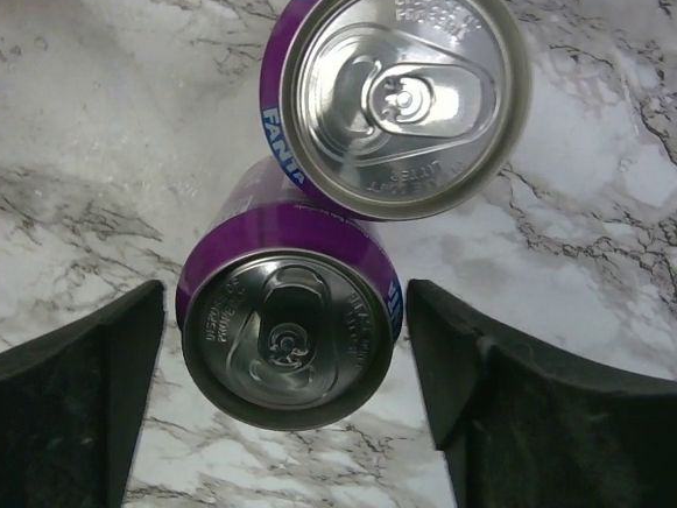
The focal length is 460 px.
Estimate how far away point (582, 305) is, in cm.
24.1
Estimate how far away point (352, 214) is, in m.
0.114
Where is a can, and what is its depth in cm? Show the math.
Position in the image: (395, 82)
Edge pixels: (260, 84), (530, 84)
Apparent size = 530 - 260 = 270 px
True size: about 6.0 cm
Depth = focal length * true size / apparent size = 460 * 6.0 / 270 = 10.2 cm
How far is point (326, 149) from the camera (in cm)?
10.3
